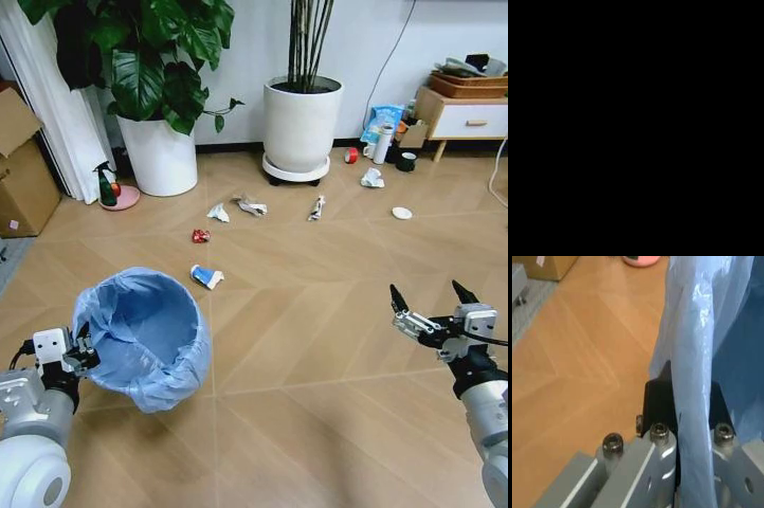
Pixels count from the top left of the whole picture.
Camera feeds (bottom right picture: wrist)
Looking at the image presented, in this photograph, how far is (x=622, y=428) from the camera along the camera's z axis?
593mm

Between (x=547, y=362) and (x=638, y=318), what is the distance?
33.0 cm

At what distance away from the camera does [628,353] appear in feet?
2.460

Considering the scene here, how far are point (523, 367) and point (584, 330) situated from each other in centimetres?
21.5

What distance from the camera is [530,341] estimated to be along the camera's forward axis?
79.5 centimetres

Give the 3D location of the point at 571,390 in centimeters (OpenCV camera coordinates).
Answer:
(-18.7, 1.8, 67.0)

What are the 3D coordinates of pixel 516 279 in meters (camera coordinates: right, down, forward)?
(-0.445, -0.286, 0.878)

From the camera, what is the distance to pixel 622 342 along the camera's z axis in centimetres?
78.4

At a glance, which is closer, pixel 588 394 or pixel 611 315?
pixel 588 394

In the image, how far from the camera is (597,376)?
697 millimetres

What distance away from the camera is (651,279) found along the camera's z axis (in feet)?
3.353

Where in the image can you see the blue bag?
(693, 436)

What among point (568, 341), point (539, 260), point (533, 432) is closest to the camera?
point (533, 432)

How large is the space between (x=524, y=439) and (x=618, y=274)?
0.686 metres

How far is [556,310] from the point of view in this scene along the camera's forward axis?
2.941 ft

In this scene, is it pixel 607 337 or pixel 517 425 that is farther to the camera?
pixel 607 337

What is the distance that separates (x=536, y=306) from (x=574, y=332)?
0.690 ft

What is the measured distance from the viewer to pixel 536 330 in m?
0.828
